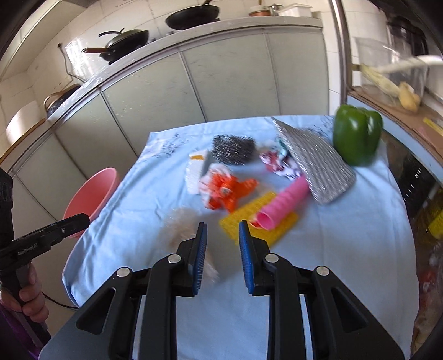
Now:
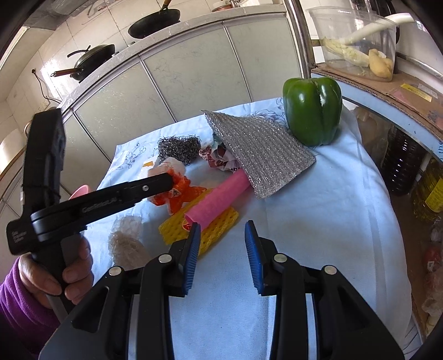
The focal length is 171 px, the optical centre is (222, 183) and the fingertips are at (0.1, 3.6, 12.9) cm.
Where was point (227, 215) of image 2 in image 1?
[289, 216]
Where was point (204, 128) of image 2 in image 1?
[254, 132]
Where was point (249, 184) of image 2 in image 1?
[309, 191]
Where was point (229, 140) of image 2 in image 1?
[296, 150]
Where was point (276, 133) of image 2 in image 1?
[328, 150]
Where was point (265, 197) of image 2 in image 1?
[321, 204]
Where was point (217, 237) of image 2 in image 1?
[281, 234]
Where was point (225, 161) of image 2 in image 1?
[286, 167]
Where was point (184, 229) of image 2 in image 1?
[252, 226]
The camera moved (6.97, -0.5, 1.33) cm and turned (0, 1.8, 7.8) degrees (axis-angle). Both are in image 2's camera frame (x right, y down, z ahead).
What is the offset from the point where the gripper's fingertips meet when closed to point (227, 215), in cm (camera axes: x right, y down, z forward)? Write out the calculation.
Match in image 1: (289, 216)
Lens distortion: too large to triangulate
Estimated depth: about 16.7 cm
Right of the camera = (x - centre x) * depth / focal length = (227 - 222) * 16.7 / 171 = 0.5 cm
Down from the camera = (y - centre y) * depth / focal length = (215 - 183) * 16.7 / 171 = 3.1 cm
Offset = (right, down, depth) - fingertips = (0.5, 3.1, 16.7) - (0.1, 3.6, 12.9) = (0.4, -0.5, 3.8) cm
If I closed now, would that point be between the fingertips? no
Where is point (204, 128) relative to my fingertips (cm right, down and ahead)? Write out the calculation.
Match in image 1: (254, 132)
Lens distortion: small
Without the rotation = (254, 132) rotated by (0, -1.8, -7.8) degrees = (241, 129)
Parallax in x = 241 - 204 = 37 px
Pixels from centre = 241 - 222 = 19 px
Depth = (focal length * move right - pixels from centre * move ahead) / parallax = (171 * 6.97 - 19 * 1.33) / 37 = (1191.87 - 25.27) / 37 = 1166.6 / 37 = 31.5 cm
Right of the camera: about -3.3 cm
Down from the camera: about -10.3 cm
Offset = (right, down, depth) - fingertips = (-3.3, -10.3, 31.5) - (0.1, 3.6, 12.9) = (-3.4, -13.9, 18.6) cm
If I closed now, would that point be between the fingertips? no
